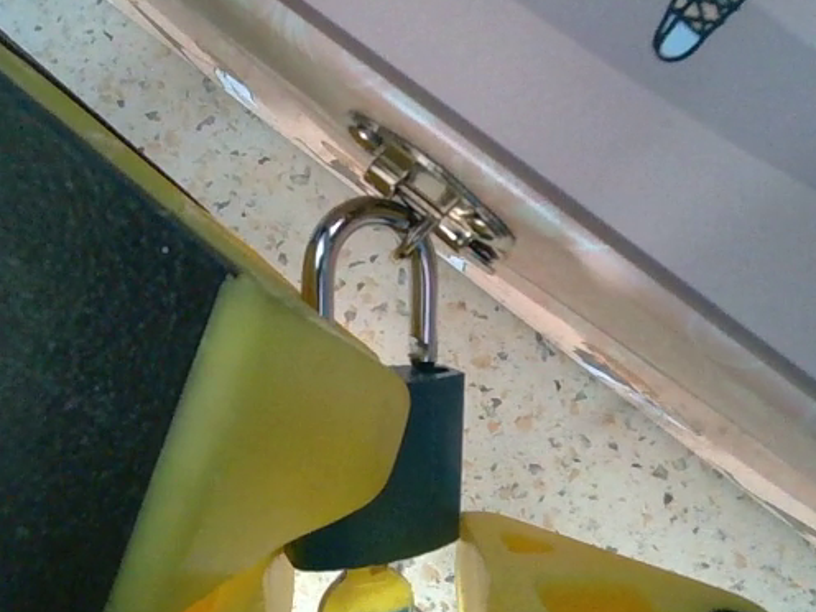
Determine how far the end effector tips are from the clasp at (420,208). (in metres) Roughly is fine. If something is missing from the image, reply "unknown". -> roughly 0.05 meters
Give the depth of the padlock relative to the camera. (in metres) Roughly is fine. If something is missing from the image, reply "unknown". -> roughly 0.09 meters
